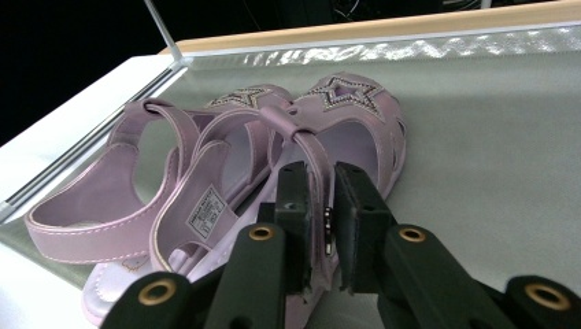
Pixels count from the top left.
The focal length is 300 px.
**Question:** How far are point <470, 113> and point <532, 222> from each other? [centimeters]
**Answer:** 7.8cm.

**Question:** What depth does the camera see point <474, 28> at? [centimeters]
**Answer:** 23.8cm.

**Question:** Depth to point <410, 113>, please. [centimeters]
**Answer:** 19.6cm.

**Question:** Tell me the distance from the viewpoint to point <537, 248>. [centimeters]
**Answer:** 11.9cm.

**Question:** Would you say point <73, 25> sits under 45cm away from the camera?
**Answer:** Nope.

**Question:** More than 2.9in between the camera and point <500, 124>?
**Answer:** Yep.

